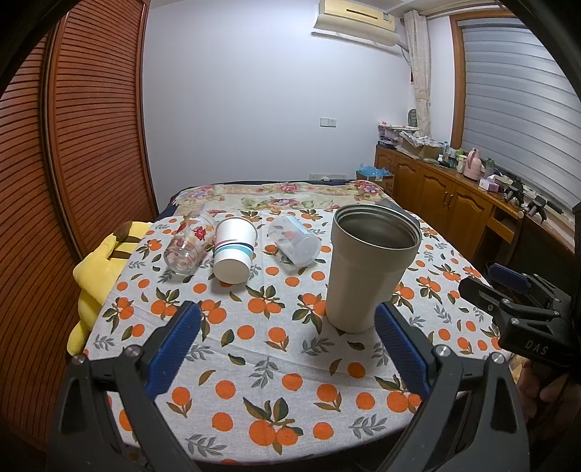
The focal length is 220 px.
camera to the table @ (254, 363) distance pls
21.0 cm.
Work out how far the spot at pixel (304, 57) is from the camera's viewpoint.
160.6 cm.
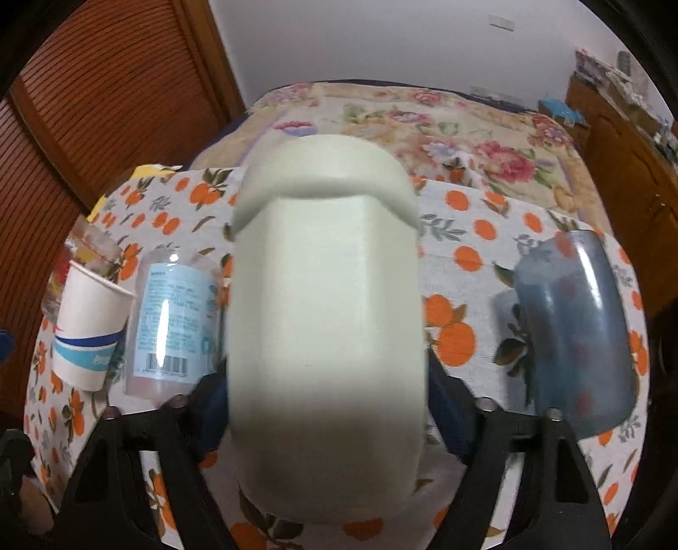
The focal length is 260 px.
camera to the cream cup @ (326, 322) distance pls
7.1 cm.
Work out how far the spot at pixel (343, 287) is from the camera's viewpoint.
7.4 cm.
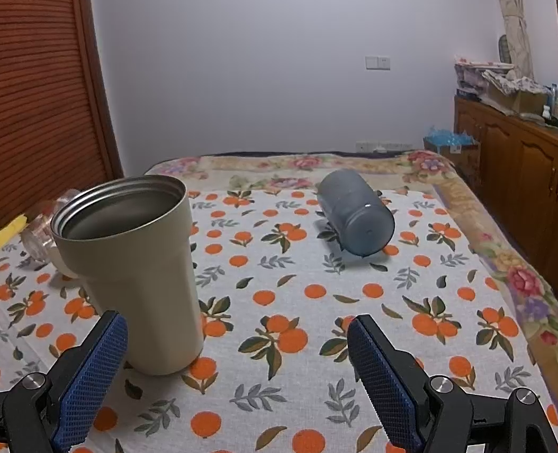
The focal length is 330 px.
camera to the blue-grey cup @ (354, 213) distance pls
32.7 cm.
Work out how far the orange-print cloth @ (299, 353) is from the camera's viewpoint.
24.2 cm.
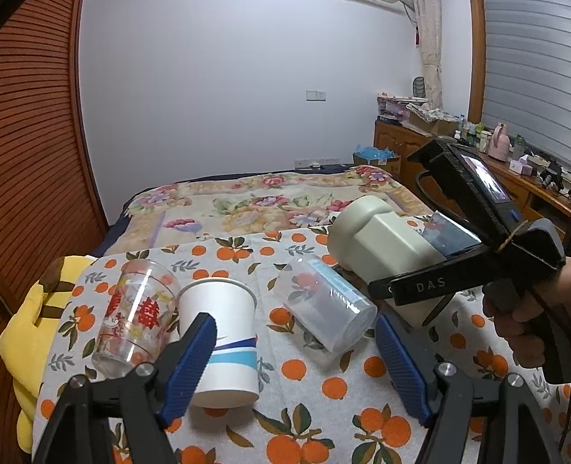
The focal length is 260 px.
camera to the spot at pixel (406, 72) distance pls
190.8 cm.
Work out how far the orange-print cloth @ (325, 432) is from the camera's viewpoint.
14.4 cm.
